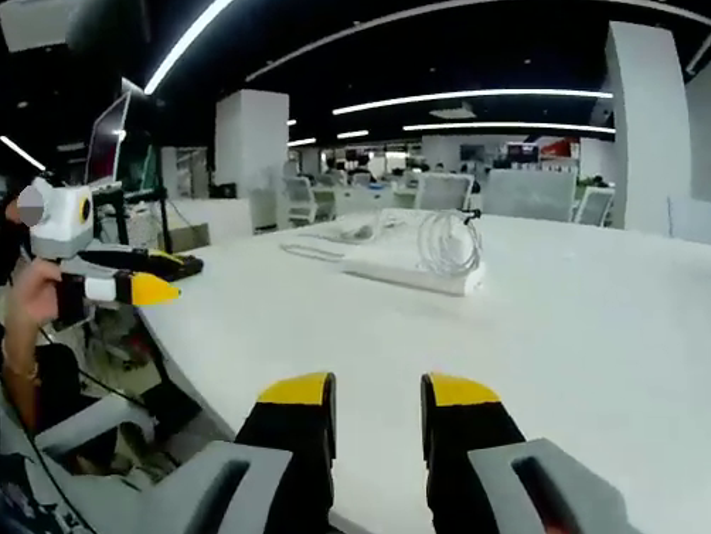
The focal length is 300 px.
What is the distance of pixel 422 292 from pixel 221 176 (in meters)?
4.987

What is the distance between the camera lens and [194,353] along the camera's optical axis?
0.719ft

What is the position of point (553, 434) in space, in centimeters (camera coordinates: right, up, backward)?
(10.7, -9.7, -12.1)

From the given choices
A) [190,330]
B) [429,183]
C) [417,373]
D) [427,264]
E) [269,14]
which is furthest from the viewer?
[269,14]

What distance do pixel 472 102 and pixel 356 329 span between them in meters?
5.254

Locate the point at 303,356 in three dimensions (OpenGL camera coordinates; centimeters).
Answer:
(-4.1, -7.0, -22.7)

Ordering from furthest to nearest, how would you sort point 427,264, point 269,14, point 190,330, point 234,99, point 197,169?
1. point 197,169
2. point 234,99
3. point 269,14
4. point 427,264
5. point 190,330

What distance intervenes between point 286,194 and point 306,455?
377.4cm

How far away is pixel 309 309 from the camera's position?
317mm

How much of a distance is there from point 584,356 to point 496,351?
81 mm

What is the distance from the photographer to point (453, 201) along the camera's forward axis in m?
1.936

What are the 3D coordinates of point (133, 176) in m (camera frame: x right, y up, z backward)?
(-1.167, 0.441, -1.190)

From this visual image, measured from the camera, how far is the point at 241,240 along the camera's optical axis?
0.711m

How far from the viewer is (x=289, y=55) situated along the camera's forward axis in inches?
126.07

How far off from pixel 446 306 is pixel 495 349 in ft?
0.325

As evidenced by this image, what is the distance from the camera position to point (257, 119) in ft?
13.687

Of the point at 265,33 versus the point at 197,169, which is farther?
the point at 197,169

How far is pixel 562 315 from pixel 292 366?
278mm

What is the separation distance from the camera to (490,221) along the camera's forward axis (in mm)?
943

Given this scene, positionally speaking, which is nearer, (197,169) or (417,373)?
(417,373)

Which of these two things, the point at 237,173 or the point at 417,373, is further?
the point at 237,173

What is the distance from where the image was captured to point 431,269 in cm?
37.8

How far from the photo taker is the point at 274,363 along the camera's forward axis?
0.215 meters
